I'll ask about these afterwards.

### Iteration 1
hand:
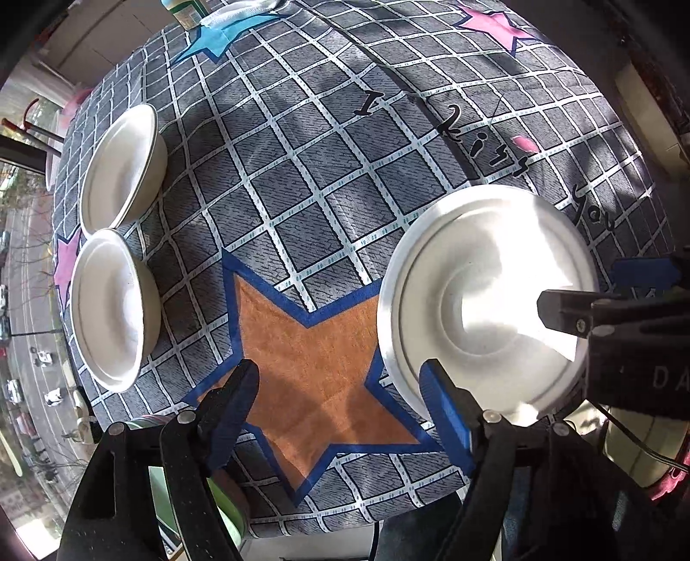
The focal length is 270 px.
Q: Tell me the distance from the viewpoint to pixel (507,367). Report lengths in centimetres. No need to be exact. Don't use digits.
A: Fourteen centimetres
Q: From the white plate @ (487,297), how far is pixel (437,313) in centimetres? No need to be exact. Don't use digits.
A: Four centimetres
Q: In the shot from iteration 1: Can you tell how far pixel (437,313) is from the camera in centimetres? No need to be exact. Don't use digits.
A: Fifteen centimetres

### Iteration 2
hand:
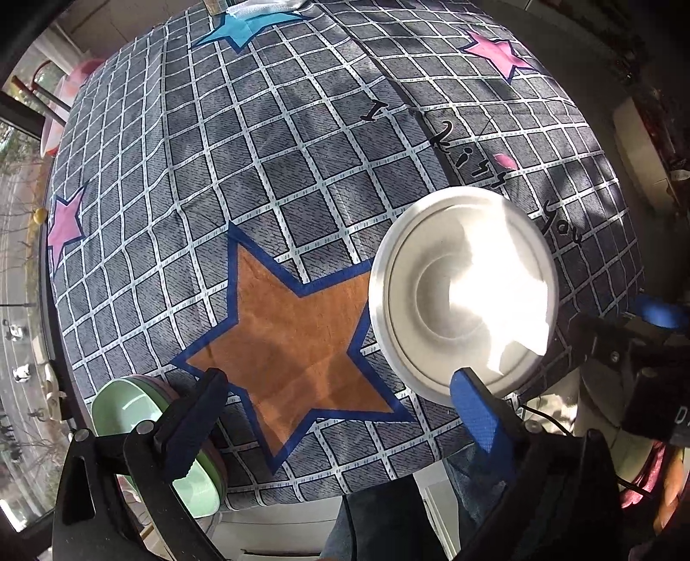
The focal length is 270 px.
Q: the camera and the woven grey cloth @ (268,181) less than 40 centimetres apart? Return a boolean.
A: True
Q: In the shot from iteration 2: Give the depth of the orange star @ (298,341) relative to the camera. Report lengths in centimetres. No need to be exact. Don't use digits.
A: Nineteen centimetres

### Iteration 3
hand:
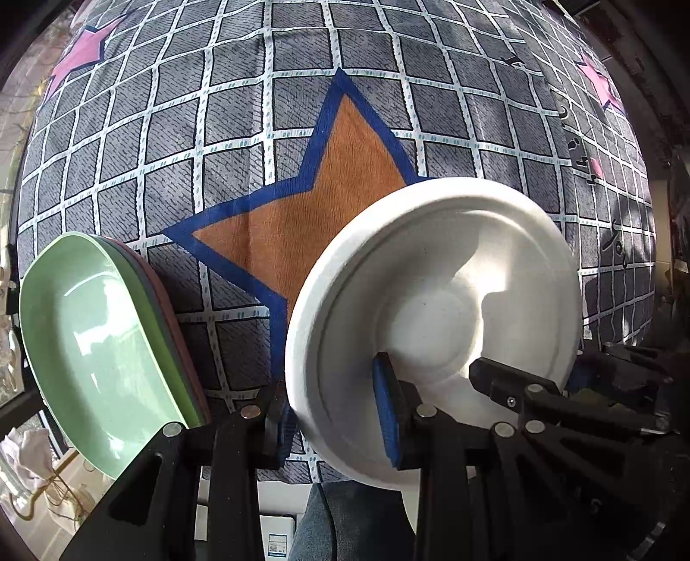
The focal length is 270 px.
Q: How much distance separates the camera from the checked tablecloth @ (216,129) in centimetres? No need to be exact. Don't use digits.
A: Thirteen centimetres
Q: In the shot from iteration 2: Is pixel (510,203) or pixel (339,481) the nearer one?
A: Pixel (510,203)
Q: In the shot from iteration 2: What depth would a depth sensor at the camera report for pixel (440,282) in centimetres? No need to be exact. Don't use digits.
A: Eighteen centimetres
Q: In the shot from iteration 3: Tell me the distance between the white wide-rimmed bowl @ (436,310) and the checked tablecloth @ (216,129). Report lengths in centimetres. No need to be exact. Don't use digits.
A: Seventeen centimetres
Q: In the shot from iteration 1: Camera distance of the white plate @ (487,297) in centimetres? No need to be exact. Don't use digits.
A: Fifteen centimetres
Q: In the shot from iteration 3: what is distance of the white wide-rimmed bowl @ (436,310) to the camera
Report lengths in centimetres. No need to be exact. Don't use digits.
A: Twelve centimetres
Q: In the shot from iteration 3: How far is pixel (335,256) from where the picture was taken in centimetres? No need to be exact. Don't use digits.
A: Eight centimetres
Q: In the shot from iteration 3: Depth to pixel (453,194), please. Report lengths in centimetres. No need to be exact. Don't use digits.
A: Seven centimetres
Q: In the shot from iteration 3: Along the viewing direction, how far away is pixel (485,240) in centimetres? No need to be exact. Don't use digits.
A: Ten centimetres
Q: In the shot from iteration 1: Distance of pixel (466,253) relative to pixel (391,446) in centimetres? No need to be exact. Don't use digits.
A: Thirteen centimetres
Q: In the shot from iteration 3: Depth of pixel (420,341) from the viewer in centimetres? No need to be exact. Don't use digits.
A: Twelve centimetres
